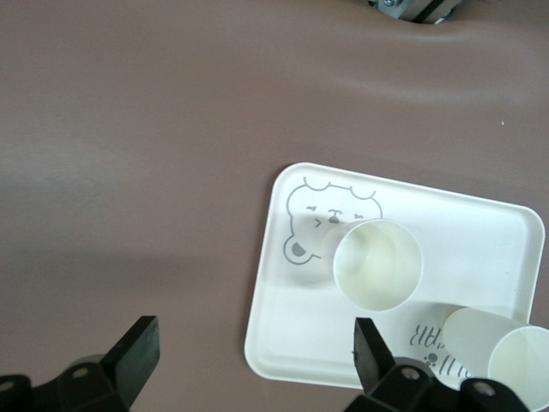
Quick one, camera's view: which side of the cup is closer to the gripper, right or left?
left

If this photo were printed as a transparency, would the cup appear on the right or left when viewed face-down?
left

